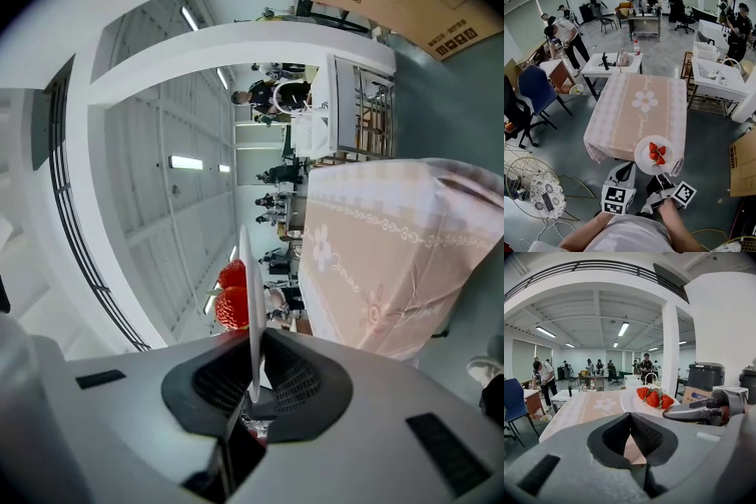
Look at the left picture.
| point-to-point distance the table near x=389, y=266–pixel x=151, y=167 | 2.82 m |
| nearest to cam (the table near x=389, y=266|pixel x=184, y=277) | the table near x=389, y=266 |
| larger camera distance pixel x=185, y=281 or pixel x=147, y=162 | pixel x=185, y=281 |
